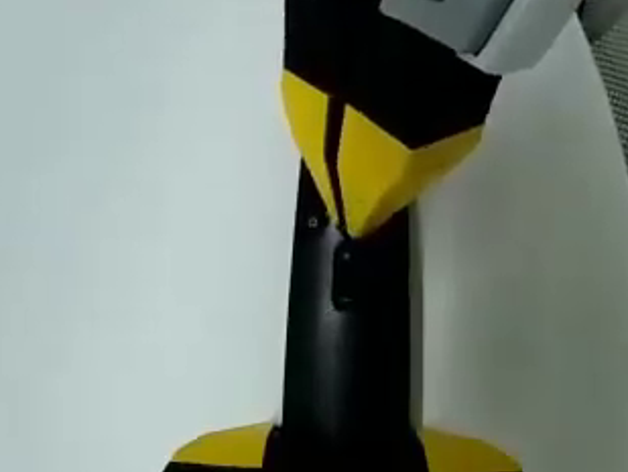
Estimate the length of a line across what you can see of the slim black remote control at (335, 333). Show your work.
True span: about 3.8 cm
Endpoints: (286, 331), (408, 336)
Span in the image = sqrt((408 - 286)^2 + (336 - 331)^2) = 122 px
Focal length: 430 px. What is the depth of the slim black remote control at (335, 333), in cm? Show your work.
Distance = focal length * true span / span in the image = 430 * 3.8 / 122 = 13.4 cm
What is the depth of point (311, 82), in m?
0.105
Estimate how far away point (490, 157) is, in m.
0.167
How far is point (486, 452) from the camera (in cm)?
9.0
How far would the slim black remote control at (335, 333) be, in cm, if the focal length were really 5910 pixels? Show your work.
Distance = focal length * true span / span in the image = 5910 * 3.8 / 122 = 184.1 cm
